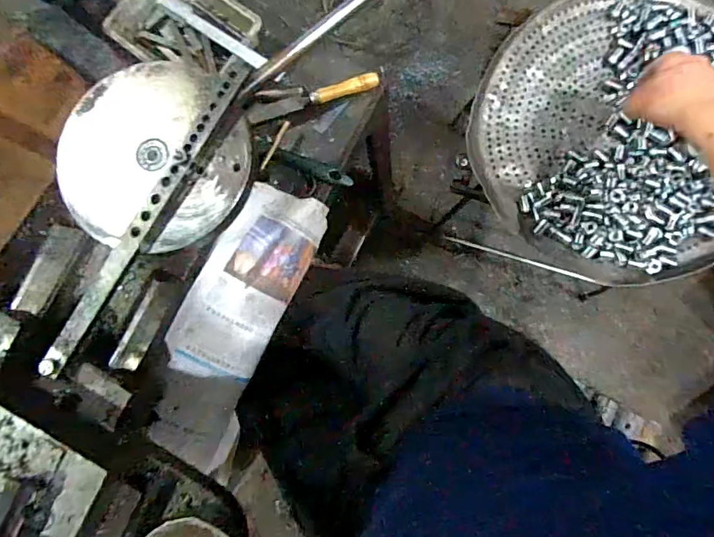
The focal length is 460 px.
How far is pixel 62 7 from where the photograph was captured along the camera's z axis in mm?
543

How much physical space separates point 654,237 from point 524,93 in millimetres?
243

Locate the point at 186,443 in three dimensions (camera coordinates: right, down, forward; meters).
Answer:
(-0.205, 0.209, 0.561)

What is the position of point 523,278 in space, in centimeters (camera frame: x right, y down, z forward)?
(44.5, 2.5, 124.5)

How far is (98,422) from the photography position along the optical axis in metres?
0.41

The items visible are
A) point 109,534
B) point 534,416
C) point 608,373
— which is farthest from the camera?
point 608,373

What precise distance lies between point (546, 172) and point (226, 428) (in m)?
0.54

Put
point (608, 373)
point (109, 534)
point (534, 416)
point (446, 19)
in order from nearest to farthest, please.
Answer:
point (109, 534)
point (534, 416)
point (608, 373)
point (446, 19)

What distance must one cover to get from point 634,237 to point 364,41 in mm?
1014

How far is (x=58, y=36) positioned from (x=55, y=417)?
0.43 m

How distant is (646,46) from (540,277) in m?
0.73

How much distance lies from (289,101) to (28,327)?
37.1cm

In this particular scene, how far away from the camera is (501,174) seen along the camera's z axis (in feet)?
2.01

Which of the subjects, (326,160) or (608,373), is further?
(608,373)

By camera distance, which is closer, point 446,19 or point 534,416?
point 534,416

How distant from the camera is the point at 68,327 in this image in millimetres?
430

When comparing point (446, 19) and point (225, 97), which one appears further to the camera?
point (446, 19)

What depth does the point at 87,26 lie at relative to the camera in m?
0.57

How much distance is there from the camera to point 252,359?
574 millimetres

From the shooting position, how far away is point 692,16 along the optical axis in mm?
581

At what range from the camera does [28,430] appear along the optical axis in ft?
1.23

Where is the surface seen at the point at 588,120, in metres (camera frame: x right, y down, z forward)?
(0.305, -0.195, 0.610)

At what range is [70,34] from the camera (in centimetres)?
54.8
